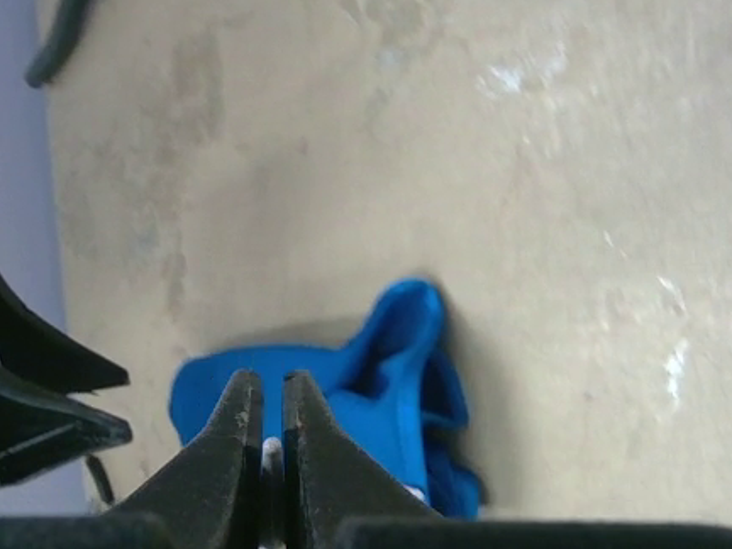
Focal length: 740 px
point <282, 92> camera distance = 43 centimetres
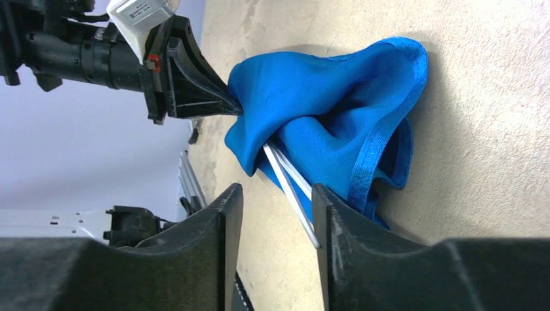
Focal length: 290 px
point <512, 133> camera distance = 11 centimetres
